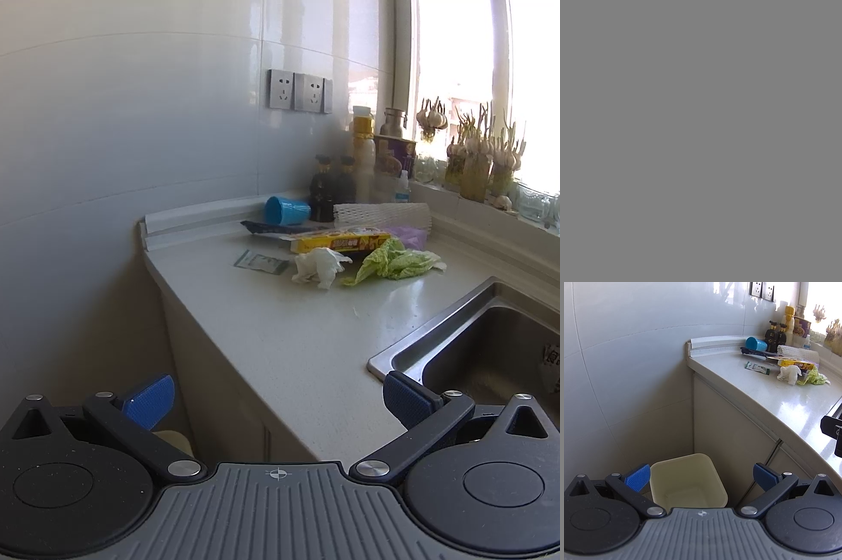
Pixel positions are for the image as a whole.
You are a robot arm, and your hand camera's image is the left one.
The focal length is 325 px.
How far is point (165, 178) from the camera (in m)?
0.520
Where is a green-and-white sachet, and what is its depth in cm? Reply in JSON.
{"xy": [263, 263], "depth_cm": 50.9}
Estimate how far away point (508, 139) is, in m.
0.497
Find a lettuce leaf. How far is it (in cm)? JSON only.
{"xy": [393, 261], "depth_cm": 46.9}
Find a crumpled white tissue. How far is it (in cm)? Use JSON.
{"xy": [319, 267], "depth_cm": 42.7}
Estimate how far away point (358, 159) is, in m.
0.674
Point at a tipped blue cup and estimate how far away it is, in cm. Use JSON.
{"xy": [287, 211], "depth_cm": 63.0}
